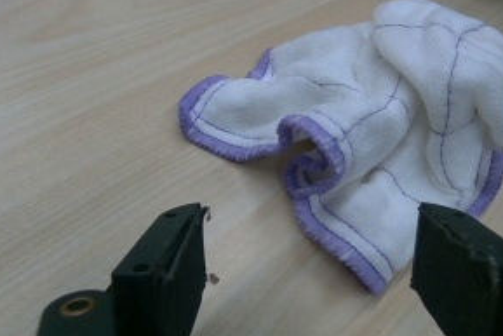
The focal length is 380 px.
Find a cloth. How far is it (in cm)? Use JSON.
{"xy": [385, 124], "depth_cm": 15.0}
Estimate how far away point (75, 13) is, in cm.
19.1
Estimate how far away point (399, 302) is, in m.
0.141
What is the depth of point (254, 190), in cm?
15.4
